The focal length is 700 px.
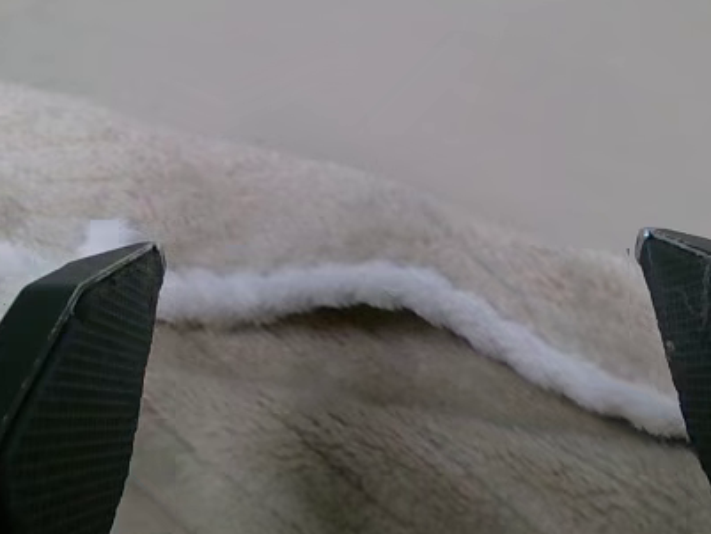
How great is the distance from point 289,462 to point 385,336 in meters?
0.03

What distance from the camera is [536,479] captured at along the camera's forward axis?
117mm

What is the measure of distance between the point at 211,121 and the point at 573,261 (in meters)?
0.12

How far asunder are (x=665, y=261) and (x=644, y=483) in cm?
4.0

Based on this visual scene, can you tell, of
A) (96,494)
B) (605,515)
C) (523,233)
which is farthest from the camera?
(523,233)

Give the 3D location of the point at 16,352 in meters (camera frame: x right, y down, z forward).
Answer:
(-0.033, 0.008, 0.067)

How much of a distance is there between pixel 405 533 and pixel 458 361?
34 millimetres

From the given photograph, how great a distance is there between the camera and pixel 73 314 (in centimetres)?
7.3

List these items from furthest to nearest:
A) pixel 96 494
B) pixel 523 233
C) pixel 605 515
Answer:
pixel 523 233 → pixel 605 515 → pixel 96 494

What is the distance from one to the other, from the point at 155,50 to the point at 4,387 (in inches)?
8.45

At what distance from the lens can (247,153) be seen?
0.630 feet

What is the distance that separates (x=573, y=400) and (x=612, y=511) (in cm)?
2.0

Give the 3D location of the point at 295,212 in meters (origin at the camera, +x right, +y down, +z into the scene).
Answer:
(-0.014, -0.013, 0.168)

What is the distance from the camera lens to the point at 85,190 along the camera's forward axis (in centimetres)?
18.5

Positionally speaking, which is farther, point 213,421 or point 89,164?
point 89,164

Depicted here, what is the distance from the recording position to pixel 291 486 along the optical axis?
122mm

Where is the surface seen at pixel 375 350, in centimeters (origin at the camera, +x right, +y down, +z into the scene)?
(0.4, 1.6, 13.8)

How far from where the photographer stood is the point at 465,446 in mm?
123

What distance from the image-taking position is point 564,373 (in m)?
0.13

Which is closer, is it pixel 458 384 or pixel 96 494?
pixel 96 494

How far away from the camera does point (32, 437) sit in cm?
6.3

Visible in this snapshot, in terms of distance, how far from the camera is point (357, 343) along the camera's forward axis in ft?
0.46

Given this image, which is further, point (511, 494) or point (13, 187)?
point (13, 187)
